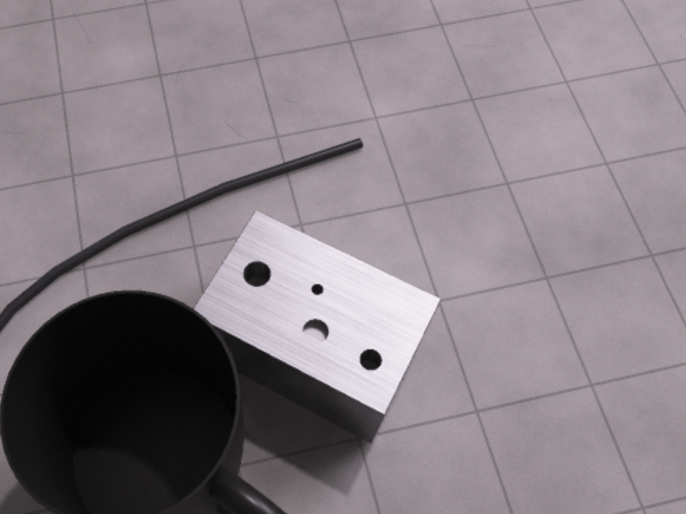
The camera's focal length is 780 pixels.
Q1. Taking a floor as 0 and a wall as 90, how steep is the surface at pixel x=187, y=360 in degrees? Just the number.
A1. 86

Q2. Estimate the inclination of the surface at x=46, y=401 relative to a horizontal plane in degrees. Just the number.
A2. 88

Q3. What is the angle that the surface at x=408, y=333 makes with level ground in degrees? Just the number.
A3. 0

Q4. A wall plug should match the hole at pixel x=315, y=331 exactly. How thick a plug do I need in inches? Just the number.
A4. 0.4

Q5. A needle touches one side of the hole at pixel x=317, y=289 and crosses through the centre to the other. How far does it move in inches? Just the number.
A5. 0.2

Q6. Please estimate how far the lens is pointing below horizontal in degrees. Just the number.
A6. 64

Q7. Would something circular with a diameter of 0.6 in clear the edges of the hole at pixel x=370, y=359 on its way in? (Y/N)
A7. N

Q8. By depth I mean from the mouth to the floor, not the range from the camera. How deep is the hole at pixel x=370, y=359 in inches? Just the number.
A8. 0.5

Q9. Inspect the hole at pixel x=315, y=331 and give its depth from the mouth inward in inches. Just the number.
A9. 0.2

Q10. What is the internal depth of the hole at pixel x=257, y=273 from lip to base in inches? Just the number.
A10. 0.6

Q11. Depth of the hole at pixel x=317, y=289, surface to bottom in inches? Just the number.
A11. 0.3

